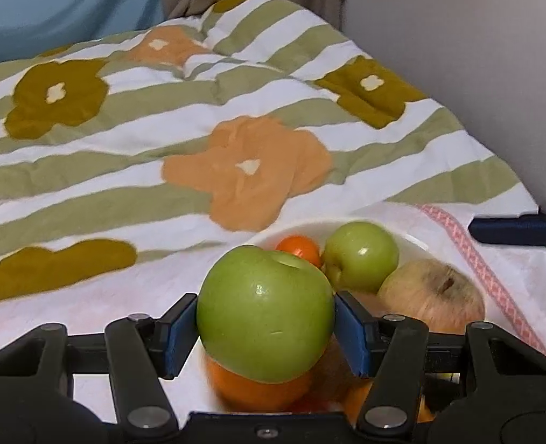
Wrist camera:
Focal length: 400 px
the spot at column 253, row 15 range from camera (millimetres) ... 950
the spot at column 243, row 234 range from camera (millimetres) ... 574
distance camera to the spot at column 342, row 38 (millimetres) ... 941
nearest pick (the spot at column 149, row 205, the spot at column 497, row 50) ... spot at column 149, row 205
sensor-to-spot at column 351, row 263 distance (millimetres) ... 266
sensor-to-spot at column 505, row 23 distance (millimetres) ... 728
